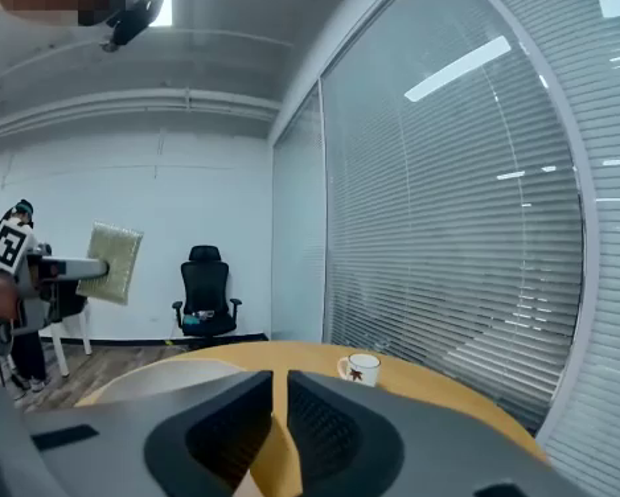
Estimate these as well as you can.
### Estimate depth: the pan at (165,378). (in feet) Just the number.
1.0

### What's the depth of the spot at (362,131) in this frame, in feet? Just the number.
3.1

### whether the spot at (306,228) is farther from the viewer than the spot at (258,95)
True or false?
False

### The spot at (254,284) vs the spot at (348,266): how much deeper into the scene is the first, in feet? Just the number.
4.0

### Distance, the pan at (165,378) to the spot at (258,95), in feet? Just the number.
9.9

